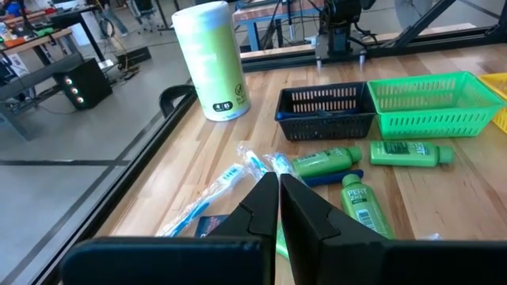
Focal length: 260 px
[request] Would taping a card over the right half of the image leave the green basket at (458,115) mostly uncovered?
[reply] no
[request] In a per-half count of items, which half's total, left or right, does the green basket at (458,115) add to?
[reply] right
